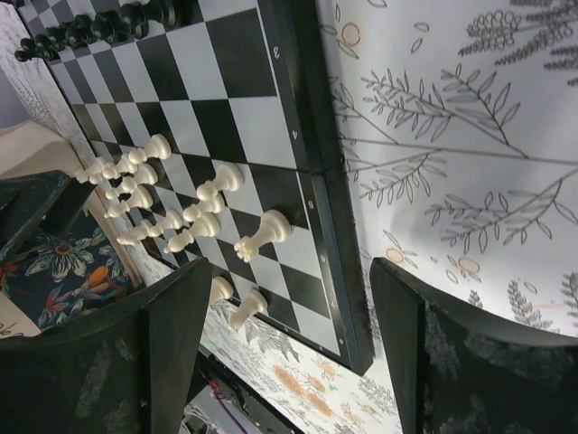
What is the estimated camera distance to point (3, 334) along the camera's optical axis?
0.41m

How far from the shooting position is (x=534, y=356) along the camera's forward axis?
0.05 m

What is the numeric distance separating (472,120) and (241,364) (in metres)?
0.42

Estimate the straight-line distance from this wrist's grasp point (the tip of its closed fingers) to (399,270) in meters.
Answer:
0.05

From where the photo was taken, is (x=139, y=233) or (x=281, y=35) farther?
(x=139, y=233)

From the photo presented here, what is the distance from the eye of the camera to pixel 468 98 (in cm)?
11.0

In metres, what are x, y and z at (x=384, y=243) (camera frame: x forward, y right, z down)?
(0.168, 0.044, 0.011)

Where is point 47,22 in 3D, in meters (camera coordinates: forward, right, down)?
(0.246, -0.173, -0.140)

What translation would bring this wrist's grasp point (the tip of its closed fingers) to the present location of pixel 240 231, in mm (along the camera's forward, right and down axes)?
(72, -31, -12)

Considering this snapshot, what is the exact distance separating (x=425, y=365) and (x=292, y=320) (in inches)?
6.24

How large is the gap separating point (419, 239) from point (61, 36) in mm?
242

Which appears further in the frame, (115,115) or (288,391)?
(288,391)

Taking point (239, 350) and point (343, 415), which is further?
point (239, 350)

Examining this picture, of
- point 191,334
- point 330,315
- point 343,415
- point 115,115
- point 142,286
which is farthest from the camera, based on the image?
point 142,286

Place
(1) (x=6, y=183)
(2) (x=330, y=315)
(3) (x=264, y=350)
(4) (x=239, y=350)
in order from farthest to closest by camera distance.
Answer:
(4) (x=239, y=350), (3) (x=264, y=350), (1) (x=6, y=183), (2) (x=330, y=315)

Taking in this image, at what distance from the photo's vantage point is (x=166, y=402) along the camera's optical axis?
0.325ft

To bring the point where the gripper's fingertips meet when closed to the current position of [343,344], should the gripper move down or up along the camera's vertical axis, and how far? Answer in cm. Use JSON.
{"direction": "down", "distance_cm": 5.5}

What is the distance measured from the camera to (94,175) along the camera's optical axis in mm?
319

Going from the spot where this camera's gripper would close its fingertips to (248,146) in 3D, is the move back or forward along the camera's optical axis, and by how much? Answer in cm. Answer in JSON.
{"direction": "forward", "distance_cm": 2.0}

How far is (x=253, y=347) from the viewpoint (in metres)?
0.38

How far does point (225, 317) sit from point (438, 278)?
0.929ft

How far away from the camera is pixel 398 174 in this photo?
0.14 metres

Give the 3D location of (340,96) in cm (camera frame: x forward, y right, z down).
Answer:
(14.1, 1.9, -5.0)

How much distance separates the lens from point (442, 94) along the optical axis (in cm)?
11.4

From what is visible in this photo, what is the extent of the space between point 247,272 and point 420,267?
0.408ft

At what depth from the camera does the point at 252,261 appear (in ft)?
0.76

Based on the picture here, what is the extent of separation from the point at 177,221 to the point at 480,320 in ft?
0.77
